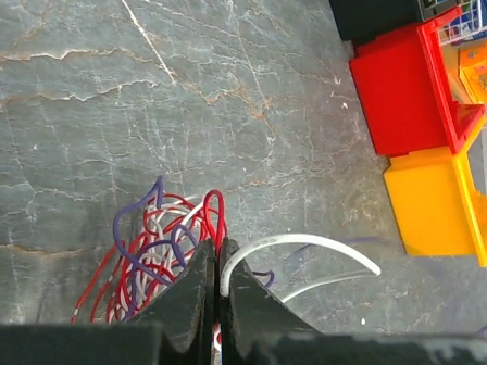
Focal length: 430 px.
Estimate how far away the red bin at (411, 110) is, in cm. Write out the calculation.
Physical size ≈ 11.3 cm
Edge pixels: (402, 27), (432, 146)
Size in pixels = √((432 − 402)² + (146 − 27)²) = 123 px
Depth = focal length × physical size / size in pixels = 430 × 11.3 / 123 = 39.5 cm
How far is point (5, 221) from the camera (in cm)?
18.1
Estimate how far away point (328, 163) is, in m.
0.374
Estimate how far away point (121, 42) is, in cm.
23.2
